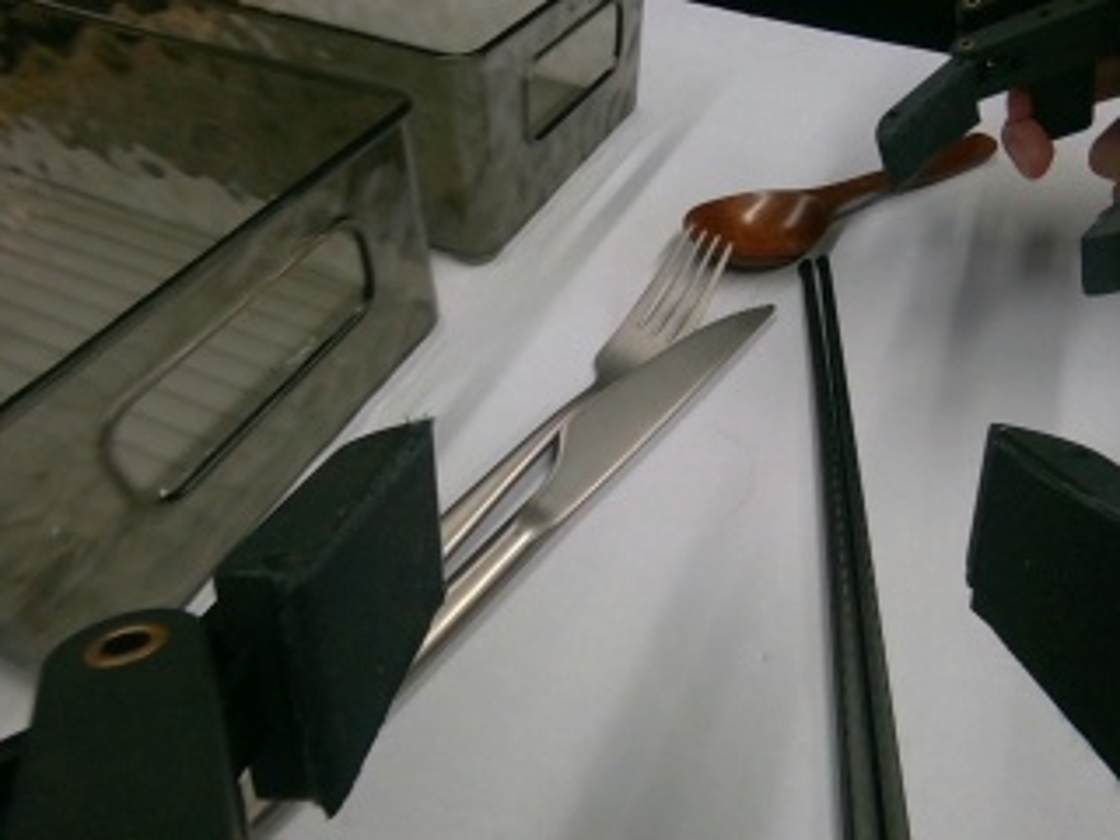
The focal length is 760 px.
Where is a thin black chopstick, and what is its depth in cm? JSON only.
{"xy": [866, 736], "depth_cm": 17.4}
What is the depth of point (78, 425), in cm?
14.1
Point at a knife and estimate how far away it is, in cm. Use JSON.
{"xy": [621, 414], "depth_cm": 23.0}
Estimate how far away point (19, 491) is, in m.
0.134
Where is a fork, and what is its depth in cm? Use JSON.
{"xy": [670, 309], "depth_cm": 26.2}
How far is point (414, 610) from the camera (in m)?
0.089
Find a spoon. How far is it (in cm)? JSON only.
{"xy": [771, 222], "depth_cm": 28.5}
